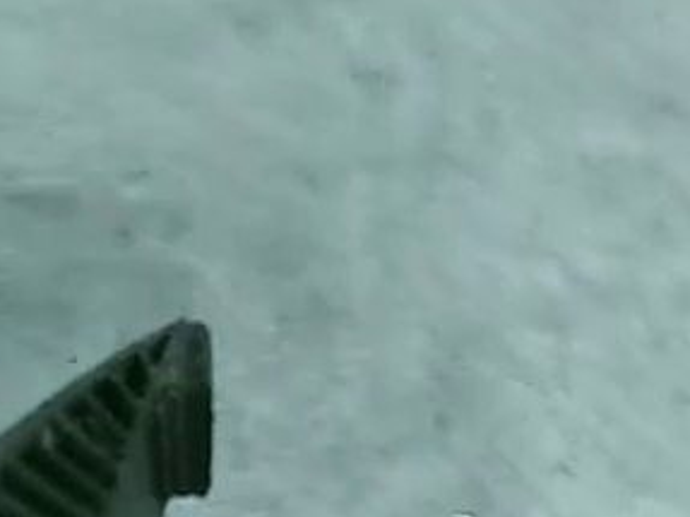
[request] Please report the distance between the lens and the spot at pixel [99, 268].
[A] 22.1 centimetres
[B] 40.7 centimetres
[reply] A
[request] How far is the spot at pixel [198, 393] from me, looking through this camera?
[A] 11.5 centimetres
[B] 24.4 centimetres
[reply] A
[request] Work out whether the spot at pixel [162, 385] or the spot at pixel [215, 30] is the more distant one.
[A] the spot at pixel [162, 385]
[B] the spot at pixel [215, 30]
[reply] B
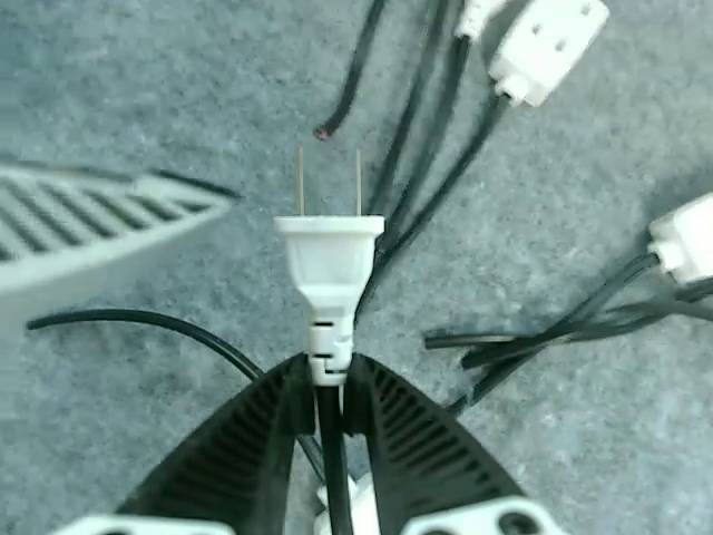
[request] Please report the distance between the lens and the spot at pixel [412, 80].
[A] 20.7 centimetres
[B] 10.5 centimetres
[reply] A
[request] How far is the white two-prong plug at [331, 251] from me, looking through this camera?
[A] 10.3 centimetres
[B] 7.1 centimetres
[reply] A
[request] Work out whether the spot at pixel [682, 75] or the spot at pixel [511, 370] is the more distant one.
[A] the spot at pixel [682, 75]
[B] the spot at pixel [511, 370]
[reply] A
